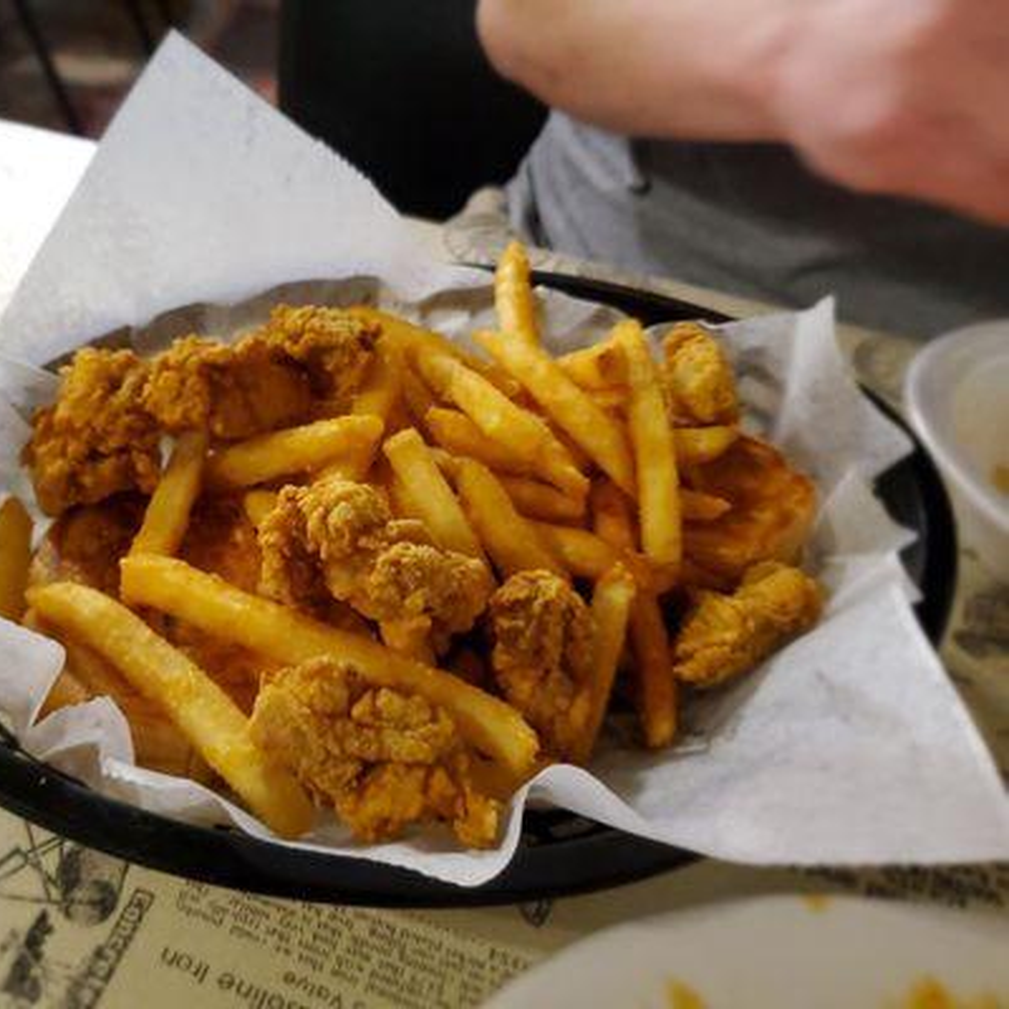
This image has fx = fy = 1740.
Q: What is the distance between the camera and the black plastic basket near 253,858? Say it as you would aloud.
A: three hundred forty-two millimetres
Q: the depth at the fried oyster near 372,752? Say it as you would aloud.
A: three hundred forty-nine millimetres
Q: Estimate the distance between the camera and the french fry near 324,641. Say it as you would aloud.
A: three hundred seventy millimetres
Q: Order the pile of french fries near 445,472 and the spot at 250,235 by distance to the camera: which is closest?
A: the pile of french fries near 445,472
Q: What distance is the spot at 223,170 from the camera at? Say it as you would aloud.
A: four hundred seventy-one millimetres
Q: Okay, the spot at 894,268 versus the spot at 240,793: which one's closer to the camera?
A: the spot at 240,793
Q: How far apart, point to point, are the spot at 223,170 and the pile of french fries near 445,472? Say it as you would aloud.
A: one hundred twenty millimetres
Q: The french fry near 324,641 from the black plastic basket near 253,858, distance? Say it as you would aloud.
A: fifty-one millimetres
